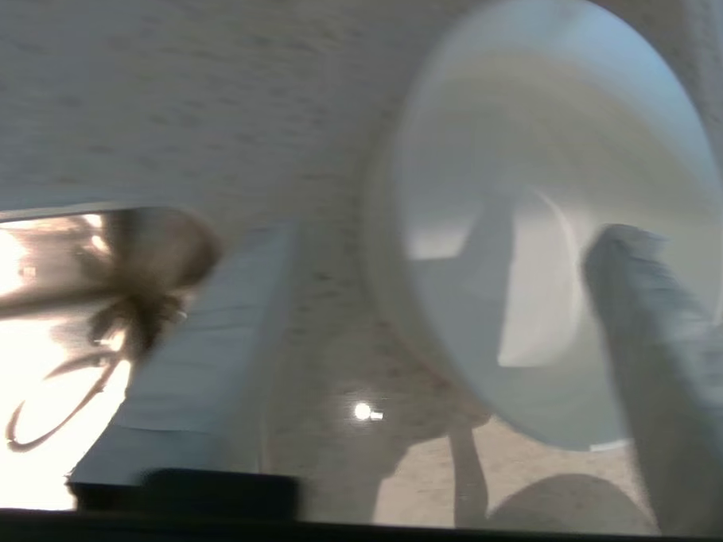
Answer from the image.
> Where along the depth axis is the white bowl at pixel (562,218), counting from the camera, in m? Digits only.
0.176
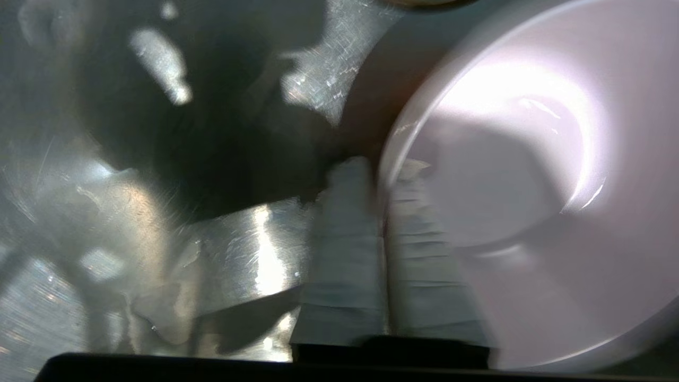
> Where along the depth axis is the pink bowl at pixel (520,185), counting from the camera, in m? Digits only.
0.180
